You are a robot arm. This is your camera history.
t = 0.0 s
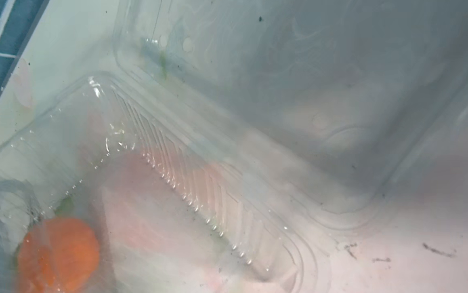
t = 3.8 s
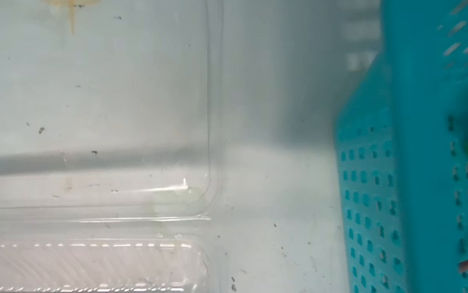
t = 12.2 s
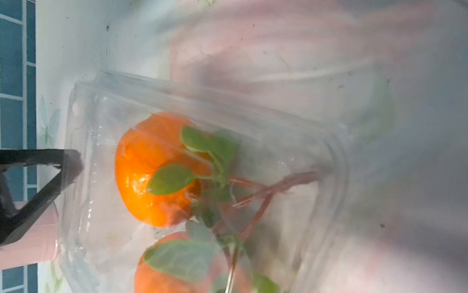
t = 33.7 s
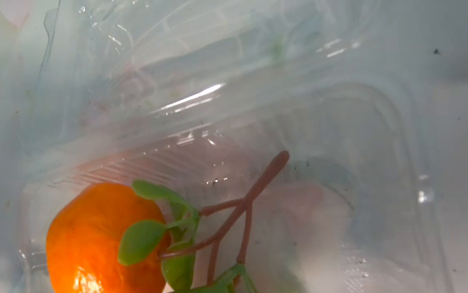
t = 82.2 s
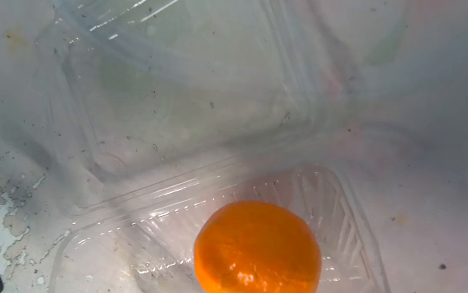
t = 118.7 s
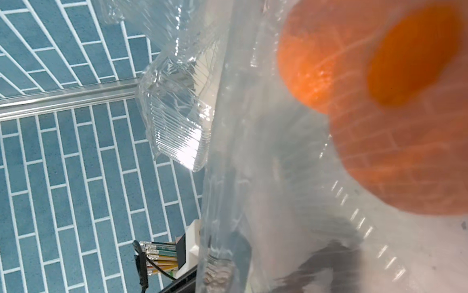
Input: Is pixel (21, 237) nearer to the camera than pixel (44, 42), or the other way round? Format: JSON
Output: {"answer": "pixel (44, 42)"}
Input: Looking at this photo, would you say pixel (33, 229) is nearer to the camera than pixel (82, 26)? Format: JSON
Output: {"answer": false}
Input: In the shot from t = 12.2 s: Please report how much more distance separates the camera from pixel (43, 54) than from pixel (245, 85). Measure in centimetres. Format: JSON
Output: {"answer_cm": 26.6}
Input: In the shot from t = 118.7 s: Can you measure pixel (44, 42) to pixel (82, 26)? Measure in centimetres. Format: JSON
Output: {"answer_cm": 7.3}
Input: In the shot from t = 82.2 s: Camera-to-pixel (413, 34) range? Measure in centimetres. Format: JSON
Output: {"answer_cm": 17.1}
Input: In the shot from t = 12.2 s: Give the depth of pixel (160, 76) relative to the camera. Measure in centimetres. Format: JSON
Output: {"answer_cm": 23.1}
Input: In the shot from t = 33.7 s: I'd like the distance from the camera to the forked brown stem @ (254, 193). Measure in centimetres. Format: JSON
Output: {"answer_cm": 14.7}
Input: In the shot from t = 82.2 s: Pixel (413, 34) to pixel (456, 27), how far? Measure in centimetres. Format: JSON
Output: {"answer_cm": 2.0}
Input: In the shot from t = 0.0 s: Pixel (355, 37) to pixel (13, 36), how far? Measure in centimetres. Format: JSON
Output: {"answer_cm": 37.3}
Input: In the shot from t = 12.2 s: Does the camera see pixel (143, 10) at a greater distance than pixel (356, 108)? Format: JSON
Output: {"answer": true}
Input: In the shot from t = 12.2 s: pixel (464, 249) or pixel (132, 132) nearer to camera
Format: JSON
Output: {"answer": "pixel (464, 249)"}
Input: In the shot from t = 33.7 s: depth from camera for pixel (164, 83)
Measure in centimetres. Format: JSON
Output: {"answer_cm": 17.7}
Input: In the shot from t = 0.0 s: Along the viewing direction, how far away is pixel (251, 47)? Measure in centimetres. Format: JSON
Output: {"answer_cm": 15.2}
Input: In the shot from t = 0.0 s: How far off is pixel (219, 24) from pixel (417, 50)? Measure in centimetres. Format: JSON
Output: {"answer_cm": 9.5}
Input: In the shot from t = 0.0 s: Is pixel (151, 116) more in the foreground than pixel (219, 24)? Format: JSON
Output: {"answer": false}
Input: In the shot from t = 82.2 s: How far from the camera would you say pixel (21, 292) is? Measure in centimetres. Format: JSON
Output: {"answer_cm": 20.5}
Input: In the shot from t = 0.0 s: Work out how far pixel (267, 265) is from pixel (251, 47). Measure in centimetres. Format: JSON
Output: {"answer_cm": 11.2}
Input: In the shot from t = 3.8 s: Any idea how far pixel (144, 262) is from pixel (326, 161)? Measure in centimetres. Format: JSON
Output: {"answer_cm": 13.5}
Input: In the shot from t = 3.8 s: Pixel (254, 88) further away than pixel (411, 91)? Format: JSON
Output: {"answer": true}
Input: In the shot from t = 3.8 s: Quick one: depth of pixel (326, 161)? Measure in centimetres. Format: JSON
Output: {"answer_cm": 19.0}
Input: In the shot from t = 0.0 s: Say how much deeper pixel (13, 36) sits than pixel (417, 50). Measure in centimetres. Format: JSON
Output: {"answer_cm": 20.1}
